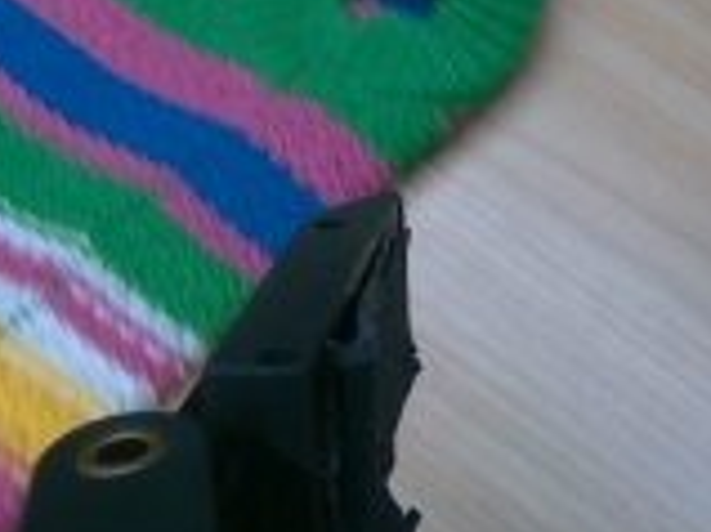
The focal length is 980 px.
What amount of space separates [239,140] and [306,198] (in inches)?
0.78

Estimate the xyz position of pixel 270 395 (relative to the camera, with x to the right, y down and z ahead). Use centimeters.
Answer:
(-0.6, 0.9, 7.2)

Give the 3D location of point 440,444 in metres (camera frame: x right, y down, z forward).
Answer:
(0.015, 0.030, 0.168)

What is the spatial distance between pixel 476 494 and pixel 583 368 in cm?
2.9

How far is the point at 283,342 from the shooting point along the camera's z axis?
0.249 ft

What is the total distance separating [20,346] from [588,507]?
0.330 ft

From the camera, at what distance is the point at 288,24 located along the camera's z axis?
0.212 meters

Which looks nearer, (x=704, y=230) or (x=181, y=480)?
(x=181, y=480)

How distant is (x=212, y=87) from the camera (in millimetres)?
206

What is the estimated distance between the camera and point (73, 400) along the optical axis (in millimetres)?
176

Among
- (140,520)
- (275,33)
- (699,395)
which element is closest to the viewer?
(140,520)

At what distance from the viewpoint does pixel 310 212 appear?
18.8 cm

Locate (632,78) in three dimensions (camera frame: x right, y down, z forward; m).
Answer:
(0.059, -0.040, 0.200)

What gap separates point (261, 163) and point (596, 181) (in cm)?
6.6

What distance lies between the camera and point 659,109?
0.642 ft

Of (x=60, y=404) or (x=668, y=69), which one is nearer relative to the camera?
(x=60, y=404)

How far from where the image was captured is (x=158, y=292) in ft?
0.604

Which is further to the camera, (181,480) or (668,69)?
(668,69)

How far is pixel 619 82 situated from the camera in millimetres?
200

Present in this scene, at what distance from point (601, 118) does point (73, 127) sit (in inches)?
4.16

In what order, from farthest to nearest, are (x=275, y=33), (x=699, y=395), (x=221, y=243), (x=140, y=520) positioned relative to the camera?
1. (x=275, y=33)
2. (x=221, y=243)
3. (x=699, y=395)
4. (x=140, y=520)

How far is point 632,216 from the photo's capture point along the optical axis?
0.604ft
